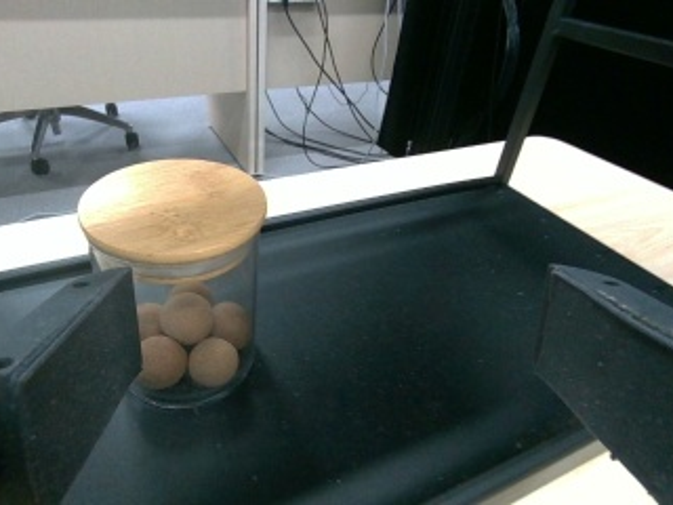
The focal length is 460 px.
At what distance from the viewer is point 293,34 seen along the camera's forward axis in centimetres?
147.9

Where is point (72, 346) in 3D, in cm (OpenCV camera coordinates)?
(-4.1, 1.5, 6.8)

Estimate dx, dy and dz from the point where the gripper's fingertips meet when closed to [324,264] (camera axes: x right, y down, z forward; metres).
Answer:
(-0.008, 0.000, 0.169)

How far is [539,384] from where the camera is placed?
0.228m

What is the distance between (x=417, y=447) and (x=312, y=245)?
5.62 inches

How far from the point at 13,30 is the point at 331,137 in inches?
47.24

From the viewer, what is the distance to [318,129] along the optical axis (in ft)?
6.714

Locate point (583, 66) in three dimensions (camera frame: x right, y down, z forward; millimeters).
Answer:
(500, -379, 964)

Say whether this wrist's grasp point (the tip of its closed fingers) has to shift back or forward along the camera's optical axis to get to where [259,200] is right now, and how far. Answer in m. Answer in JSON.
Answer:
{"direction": "forward", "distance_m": 0.054}

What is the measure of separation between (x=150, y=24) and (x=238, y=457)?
4.637 ft

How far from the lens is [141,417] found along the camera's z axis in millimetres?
185

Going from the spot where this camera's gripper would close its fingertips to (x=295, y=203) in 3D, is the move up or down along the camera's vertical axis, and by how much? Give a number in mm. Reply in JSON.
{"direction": "up", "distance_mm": 46}

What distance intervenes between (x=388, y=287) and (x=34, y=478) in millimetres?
225

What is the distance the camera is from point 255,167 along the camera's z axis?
1.669m

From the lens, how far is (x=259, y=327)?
23.4cm

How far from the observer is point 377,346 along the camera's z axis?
234 millimetres

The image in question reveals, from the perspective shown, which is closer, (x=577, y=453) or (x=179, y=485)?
(x=179, y=485)

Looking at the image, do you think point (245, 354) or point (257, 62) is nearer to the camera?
point (245, 354)

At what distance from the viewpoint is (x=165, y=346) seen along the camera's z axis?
0.553ft

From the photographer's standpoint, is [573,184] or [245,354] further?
[573,184]

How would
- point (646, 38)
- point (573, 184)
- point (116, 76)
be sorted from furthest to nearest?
point (116, 76)
point (573, 184)
point (646, 38)

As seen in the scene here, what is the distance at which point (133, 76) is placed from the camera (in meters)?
1.337

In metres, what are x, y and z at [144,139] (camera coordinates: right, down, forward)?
(-0.810, -0.474, 1.859)

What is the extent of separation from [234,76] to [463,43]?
715 mm

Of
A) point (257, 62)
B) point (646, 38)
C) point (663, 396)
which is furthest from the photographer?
point (257, 62)

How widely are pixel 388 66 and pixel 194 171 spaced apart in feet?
5.444

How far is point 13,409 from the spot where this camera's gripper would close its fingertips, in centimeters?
7.3
